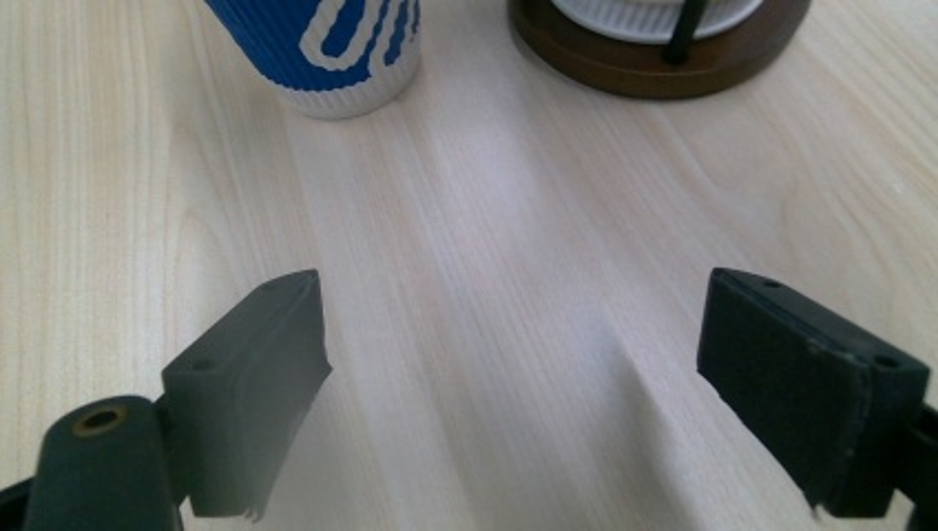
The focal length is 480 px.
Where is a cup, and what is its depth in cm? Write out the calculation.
Location: (332, 49)
Edge pixels: (248, 59), (417, 59)
Size in pixels = 417 - 248 = 169 px
Real size ≈ 5.3 cm
Depth = focal length * real size / size in pixels = 480 * 5.3 / 169 = 15.1 cm
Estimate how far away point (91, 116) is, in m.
0.179
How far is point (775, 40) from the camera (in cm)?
15.6
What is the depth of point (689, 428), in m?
0.122
